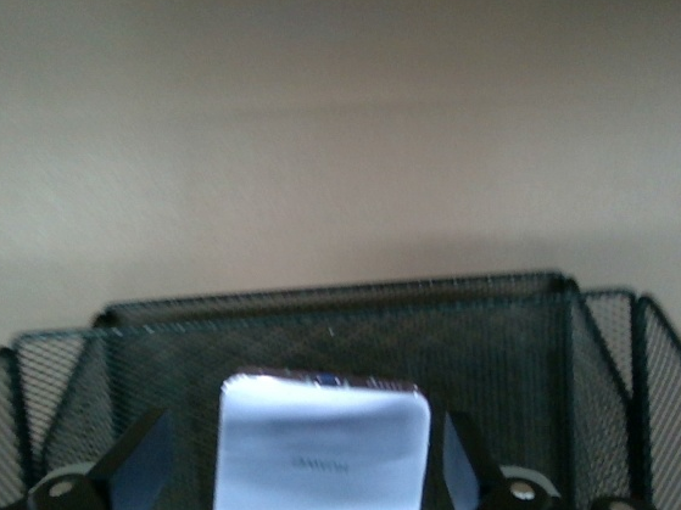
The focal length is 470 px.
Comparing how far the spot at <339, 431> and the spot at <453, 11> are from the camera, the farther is the spot at <453, 11>.
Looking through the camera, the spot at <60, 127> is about 23.9cm away.
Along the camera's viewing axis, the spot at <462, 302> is 24.1cm out.
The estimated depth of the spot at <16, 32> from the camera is 23.6cm.
